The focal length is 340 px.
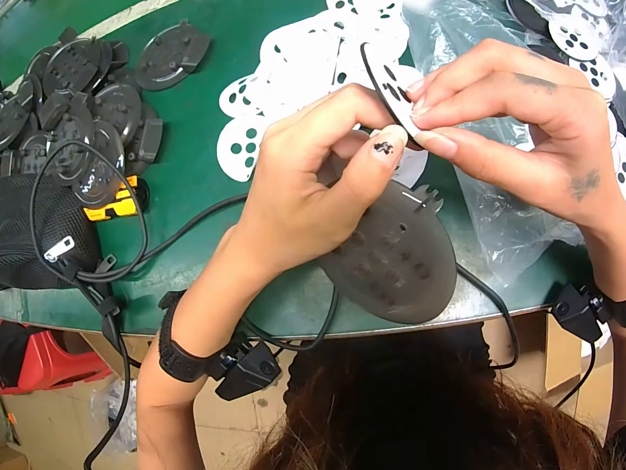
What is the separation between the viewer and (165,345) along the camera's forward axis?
0.22 meters

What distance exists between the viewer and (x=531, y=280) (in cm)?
24.3

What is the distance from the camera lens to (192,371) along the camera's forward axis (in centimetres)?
22.7

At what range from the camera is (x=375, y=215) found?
0.543 feet

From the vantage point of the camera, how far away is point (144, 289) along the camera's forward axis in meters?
0.30

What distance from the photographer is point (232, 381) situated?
10.34 inches

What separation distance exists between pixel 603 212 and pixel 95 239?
421 millimetres

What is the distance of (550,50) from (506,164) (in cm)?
25.7

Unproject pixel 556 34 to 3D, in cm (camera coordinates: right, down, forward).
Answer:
(24.9, -20.4, 23.0)

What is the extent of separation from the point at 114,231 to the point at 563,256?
445 millimetres

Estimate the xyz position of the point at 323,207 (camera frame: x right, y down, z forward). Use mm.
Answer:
(4, -12, 146)

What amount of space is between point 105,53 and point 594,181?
0.48 meters

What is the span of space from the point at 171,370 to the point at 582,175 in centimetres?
28.4

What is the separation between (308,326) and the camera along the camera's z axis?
0.27 m

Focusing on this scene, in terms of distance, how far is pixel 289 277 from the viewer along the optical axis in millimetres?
280

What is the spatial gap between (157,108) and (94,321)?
0.24 meters

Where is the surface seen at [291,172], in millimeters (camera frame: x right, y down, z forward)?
(-9, -28, 146)

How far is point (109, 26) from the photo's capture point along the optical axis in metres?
0.35
